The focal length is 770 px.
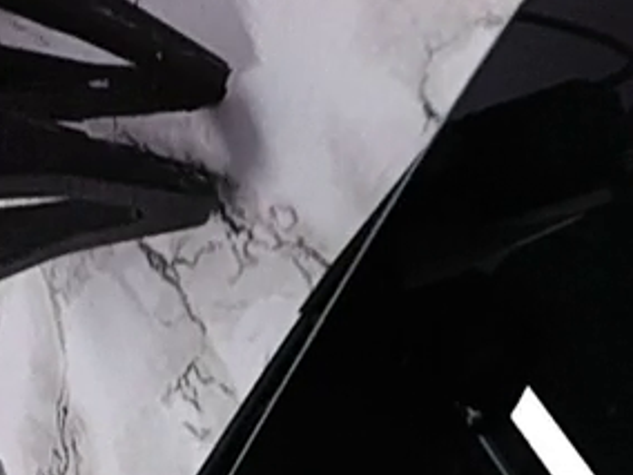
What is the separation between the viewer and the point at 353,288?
5.16 inches

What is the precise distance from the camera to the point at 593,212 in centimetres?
10.6

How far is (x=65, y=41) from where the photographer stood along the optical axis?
0.22 meters

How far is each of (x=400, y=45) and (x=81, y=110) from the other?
2.98 inches

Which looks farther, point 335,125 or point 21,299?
point 21,299

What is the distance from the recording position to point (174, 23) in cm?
19.3

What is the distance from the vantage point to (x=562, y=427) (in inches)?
4.10

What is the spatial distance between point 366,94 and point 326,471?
75 mm

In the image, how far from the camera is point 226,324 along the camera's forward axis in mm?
165

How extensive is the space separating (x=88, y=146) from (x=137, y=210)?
0.078 ft

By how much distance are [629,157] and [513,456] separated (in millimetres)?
47

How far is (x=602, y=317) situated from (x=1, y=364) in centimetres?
17.3

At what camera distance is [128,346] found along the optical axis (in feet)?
0.59

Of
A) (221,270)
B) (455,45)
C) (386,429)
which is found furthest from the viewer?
(221,270)

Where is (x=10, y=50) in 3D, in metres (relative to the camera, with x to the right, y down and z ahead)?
(-0.077, -0.046, 0.178)

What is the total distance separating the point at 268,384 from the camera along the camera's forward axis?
140 mm

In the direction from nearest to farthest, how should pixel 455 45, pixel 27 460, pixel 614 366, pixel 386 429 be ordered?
1. pixel 614 366
2. pixel 386 429
3. pixel 455 45
4. pixel 27 460

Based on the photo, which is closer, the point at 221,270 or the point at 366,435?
the point at 366,435

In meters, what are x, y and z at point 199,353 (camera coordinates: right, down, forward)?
(-0.026, 0.025, 0.168)

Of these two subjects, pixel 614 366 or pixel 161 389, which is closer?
pixel 614 366

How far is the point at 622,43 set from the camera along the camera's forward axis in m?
0.11

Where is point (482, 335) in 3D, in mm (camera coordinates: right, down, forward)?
(25, 15, 115)

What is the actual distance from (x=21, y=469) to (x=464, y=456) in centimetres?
14.0
